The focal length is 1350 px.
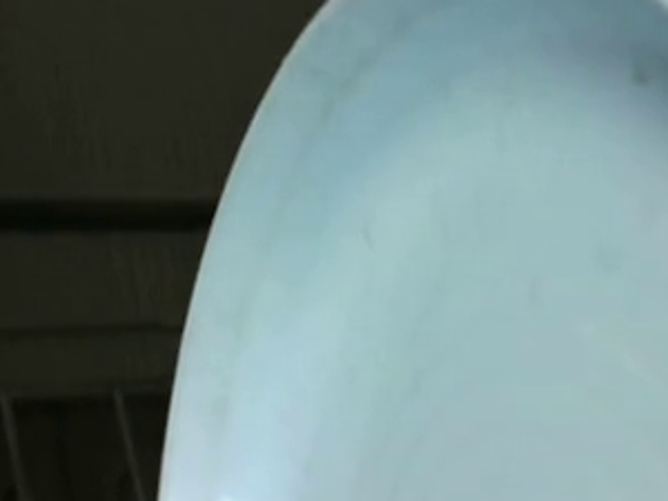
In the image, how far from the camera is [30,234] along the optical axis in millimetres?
389

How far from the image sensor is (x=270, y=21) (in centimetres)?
46.4

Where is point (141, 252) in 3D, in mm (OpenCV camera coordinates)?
(-57, 1, 400)

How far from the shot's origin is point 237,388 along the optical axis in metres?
0.267

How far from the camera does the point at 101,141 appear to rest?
415 millimetres

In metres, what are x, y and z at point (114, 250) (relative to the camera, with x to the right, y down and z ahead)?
(-0.064, 0.000, 0.397)

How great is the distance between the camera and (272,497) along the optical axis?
0.266m

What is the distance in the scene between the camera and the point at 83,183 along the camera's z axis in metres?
0.406

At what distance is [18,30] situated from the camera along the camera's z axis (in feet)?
1.386

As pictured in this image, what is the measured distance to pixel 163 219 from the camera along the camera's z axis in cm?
40.6

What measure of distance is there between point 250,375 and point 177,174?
0.163 m

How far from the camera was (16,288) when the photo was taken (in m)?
0.379

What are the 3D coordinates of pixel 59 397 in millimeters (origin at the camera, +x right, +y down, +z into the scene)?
(-72, 38, 353)
